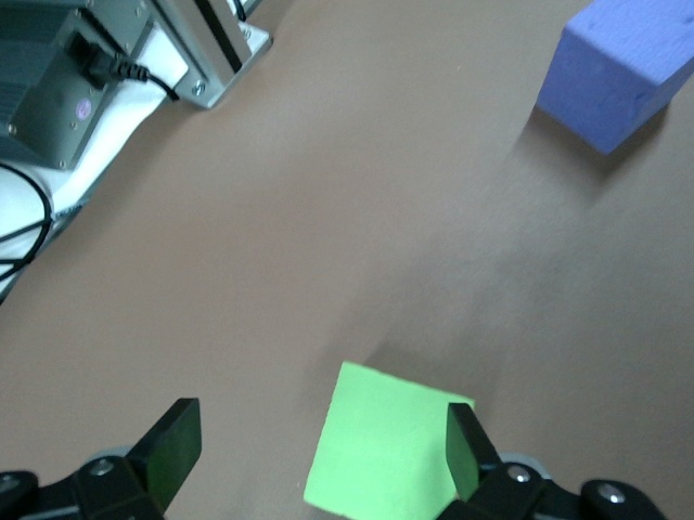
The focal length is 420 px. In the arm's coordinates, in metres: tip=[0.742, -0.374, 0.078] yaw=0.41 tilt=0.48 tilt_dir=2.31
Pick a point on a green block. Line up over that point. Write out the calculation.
Green block: at (380, 468)
Going straight down, the gripper lands at: (335, 423)
Gap right in the picture ≈ 0.019 m
Gap up in the picture ≈ -0.018 m
Picture right, in the arm's axes = (cos(yaw), sin(yaw)) = (cos(0.41), sin(0.41)) = (0.917, 0.399)
Picture up, in the arm's axes = (-sin(yaw), cos(yaw)) = (-0.399, 0.917)
Move = gap right × picture right + gap up × picture up = 0.019 × (0.917, 0.399) + (-0.018) × (-0.399, 0.917) = (0.025, -0.009) m
Goal = tip + move = (0.742, -0.374) + (0.025, -0.009) = (0.767, -0.383) m
Length of the move = √(0.025² + (-0.009)²) = 0.027 m
Lined up already (within 0.02 m)? 0.027 ≥ 0.02, so no
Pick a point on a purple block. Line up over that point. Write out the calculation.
Purple block: at (622, 60)
Going straight down, the gripper lands at: (335, 423)
Gap right in the picture ≈ 0.156 m
Gap up in the picture ≈ 0.172 m
Picture right, in the arm's axes = (cos(yaw), sin(yaw)) = (cos(0.41), sin(0.41)) = (0.917, 0.399)
Picture up, in the arm's axes = (-sin(yaw), cos(yaw)) = (-0.399, 0.917)
Move = gap right × picture right + gap up × picture up = 0.156 × (0.917, 0.399) + 0.172 × (-0.399, 0.917) = (0.074, 0.220) m
Goal = tip + move = (0.742, -0.374) + (0.074, 0.220) = (0.816, -0.154) m
Length of the move = √(0.074² + 0.220²) = 0.232 m
Lined up already (within 0.02 m)? 0.232 ≥ 0.02, so no
